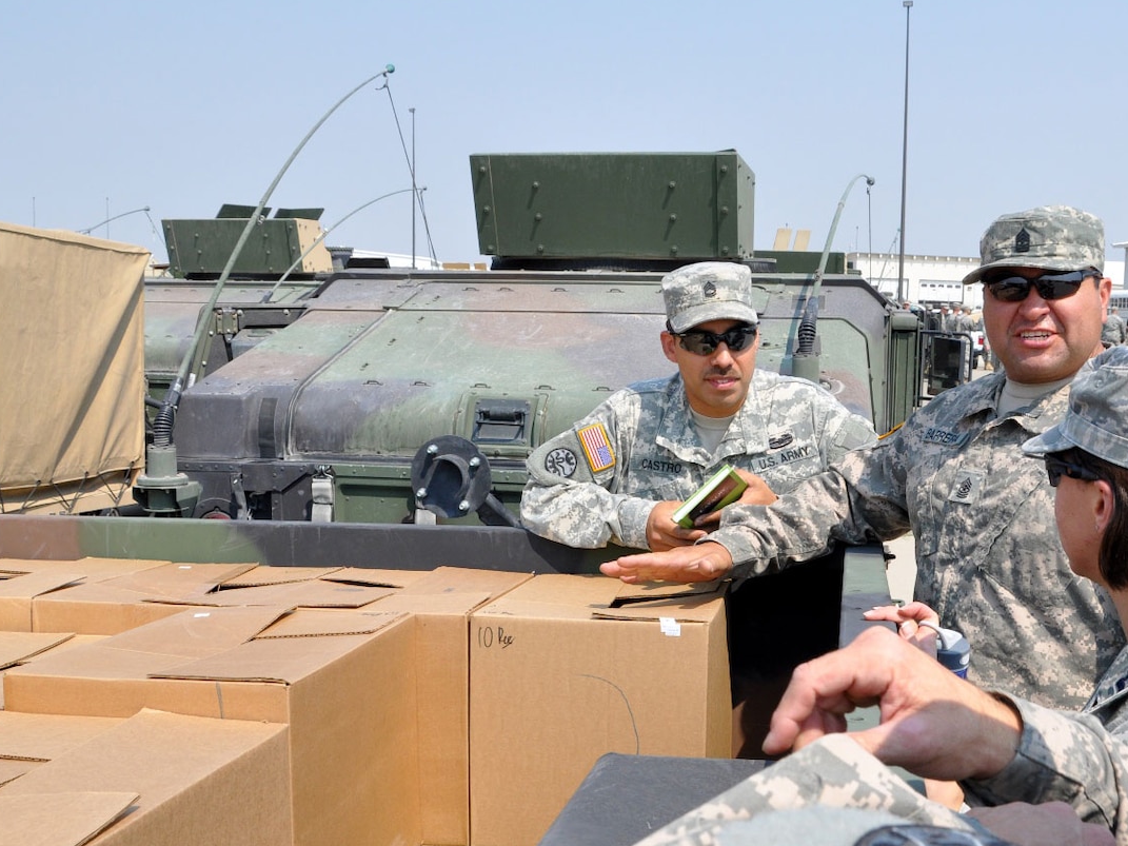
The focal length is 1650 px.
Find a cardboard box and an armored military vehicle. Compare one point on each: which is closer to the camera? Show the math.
Cardboard box: pixel (289, 688), depth: about 192.3 cm
Armored military vehicle: pixel (475, 342), depth: about 449.9 cm
Compare the depths: 192.3 < 449.9
Answer: cardboard box
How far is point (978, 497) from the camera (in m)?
2.592
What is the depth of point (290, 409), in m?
4.154
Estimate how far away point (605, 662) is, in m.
2.259
